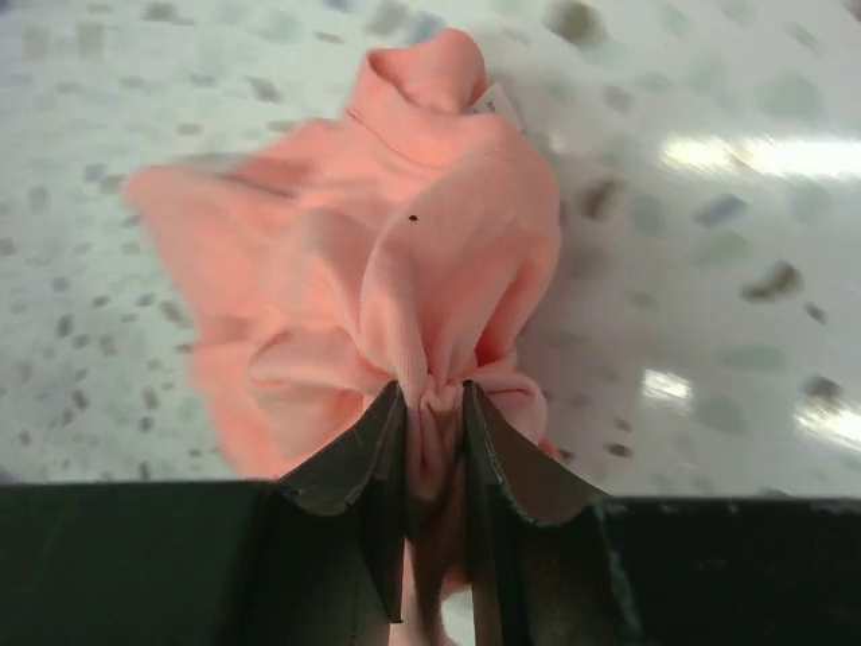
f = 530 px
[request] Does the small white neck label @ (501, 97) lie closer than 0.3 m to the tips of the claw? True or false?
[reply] true
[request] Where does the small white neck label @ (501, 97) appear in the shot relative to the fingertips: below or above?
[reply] above
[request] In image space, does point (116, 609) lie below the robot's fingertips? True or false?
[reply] true
